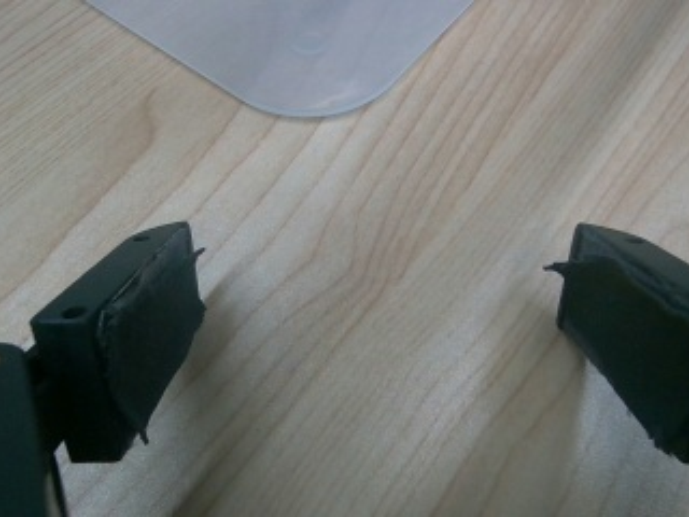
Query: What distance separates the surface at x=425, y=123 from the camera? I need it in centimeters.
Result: 12.4 centimeters
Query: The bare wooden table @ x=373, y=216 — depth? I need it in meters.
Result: 0.112 meters
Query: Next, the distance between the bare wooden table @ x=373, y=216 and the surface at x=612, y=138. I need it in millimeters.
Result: 68 millimeters
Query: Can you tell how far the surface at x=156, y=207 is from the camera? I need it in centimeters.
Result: 11.3 centimeters
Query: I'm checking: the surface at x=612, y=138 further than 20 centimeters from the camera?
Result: no
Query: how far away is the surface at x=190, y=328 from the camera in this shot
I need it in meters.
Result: 0.096 meters
